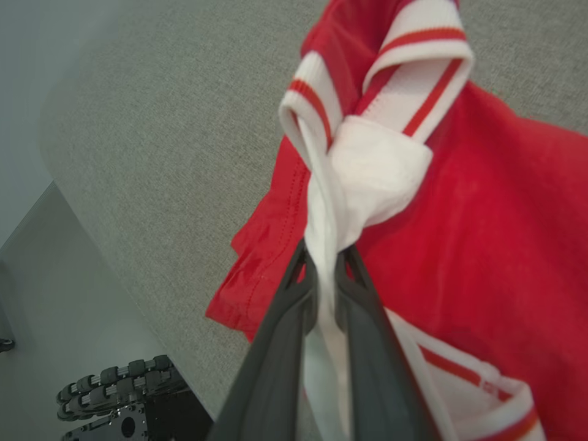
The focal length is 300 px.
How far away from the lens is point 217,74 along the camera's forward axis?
0.640 ft

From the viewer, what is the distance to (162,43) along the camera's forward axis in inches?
9.10

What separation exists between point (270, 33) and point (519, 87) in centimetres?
14.1

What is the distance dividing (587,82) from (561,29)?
31 mm

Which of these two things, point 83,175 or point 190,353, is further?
point 83,175

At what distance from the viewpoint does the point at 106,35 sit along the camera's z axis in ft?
0.902

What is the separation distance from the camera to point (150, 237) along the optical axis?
18.7 cm

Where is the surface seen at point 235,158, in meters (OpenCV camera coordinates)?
(-0.032, -0.035, 0.172)

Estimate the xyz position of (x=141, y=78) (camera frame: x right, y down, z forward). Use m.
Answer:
(-0.114, -0.107, 0.231)

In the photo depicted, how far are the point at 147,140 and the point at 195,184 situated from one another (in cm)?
6.1

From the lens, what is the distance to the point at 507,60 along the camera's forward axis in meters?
0.119

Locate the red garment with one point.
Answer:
[535,233]

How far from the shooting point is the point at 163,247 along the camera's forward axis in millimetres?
180

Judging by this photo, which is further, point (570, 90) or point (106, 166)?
point (106, 166)

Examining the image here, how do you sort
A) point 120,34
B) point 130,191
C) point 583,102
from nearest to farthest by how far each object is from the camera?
point 583,102
point 130,191
point 120,34

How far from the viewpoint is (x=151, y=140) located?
207mm

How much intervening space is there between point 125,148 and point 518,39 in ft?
0.777

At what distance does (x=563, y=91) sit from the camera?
101mm
